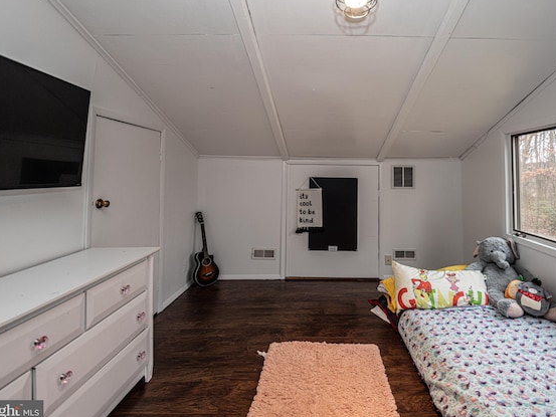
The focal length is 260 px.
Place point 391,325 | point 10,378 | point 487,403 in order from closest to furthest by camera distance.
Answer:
point 10,378 → point 487,403 → point 391,325

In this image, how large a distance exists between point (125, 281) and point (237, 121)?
1833mm

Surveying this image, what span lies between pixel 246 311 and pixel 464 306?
189 cm

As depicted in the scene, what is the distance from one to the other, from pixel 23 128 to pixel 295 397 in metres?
1.94

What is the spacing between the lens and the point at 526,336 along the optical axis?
5.02 feet

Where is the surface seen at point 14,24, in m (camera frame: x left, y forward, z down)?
(1.31, 1.39, -0.92)

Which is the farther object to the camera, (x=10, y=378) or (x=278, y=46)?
(x=278, y=46)

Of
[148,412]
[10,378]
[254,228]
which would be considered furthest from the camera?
[254,228]

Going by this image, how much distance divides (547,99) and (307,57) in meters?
1.88

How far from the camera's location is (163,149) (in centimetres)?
264

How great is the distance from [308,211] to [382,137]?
127 centimetres

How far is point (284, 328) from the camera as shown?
2236 millimetres

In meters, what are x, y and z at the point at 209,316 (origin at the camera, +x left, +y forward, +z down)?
(0.63, 2.49, 1.01)

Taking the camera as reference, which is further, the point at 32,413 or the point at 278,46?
the point at 278,46

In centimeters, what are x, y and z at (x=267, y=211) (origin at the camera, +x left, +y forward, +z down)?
(12, 349, 4)

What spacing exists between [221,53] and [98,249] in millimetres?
1593

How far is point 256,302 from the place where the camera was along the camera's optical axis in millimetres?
2755

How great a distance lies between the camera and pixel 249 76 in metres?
2.09

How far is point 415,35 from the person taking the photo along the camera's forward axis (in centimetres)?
164

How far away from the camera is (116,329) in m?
1.38

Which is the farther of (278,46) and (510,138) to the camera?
(510,138)

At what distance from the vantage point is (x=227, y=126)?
2793 mm

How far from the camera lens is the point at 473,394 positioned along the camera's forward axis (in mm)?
1150
